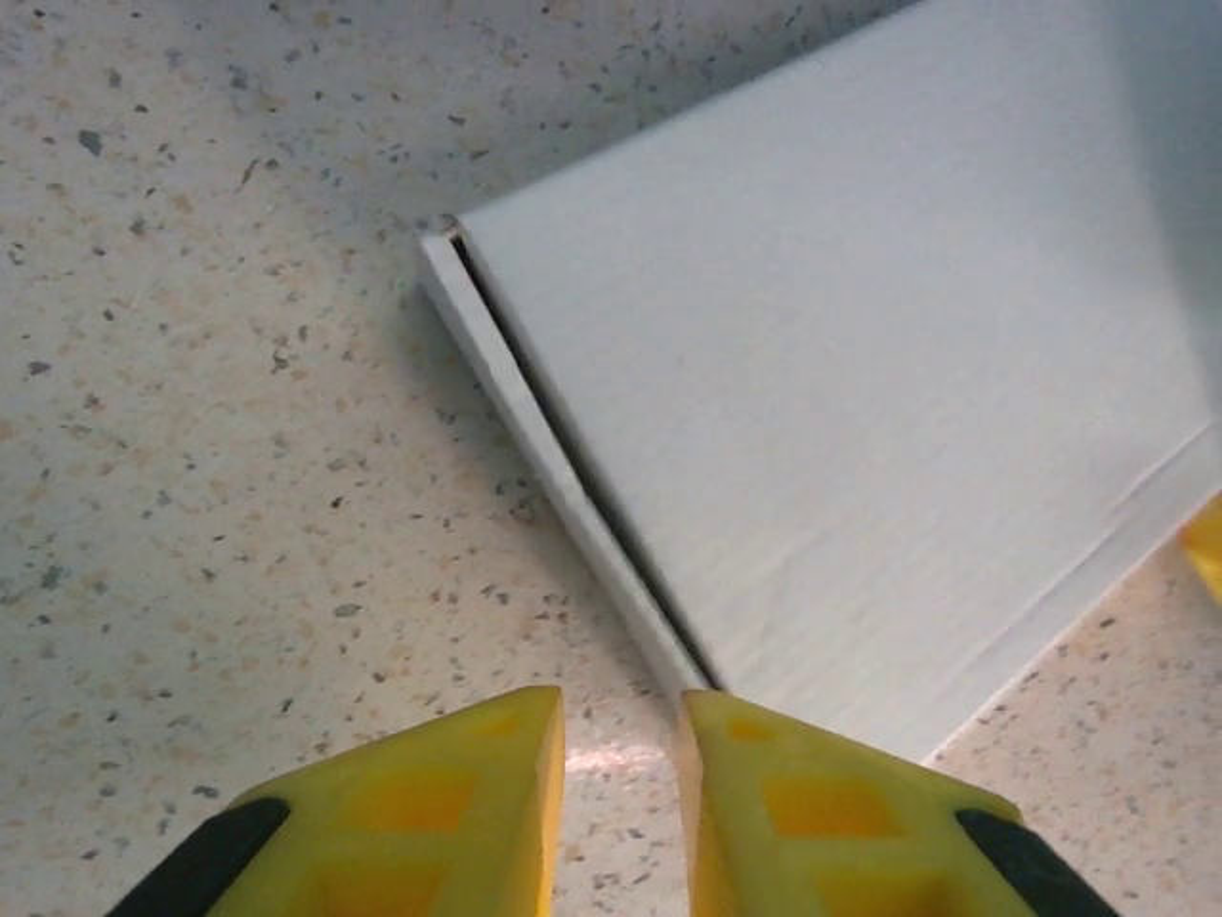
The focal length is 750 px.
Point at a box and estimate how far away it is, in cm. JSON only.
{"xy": [860, 383], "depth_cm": 13.8}
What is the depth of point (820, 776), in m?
0.07
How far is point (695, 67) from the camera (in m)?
0.17
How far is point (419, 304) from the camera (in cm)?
14.4
